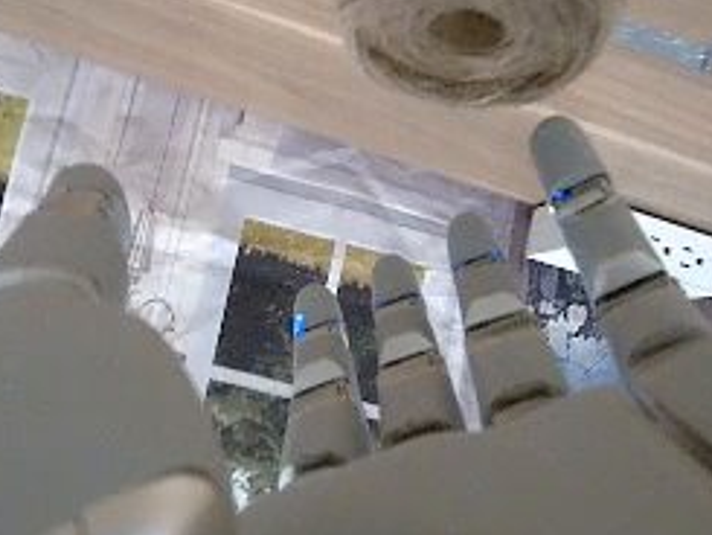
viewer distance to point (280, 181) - 21.9 inches
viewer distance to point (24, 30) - 19.5 inches
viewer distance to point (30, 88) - 20.1 inches
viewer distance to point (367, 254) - 22.2 inches
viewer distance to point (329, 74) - 17.7 inches
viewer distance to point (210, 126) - 21.6 inches
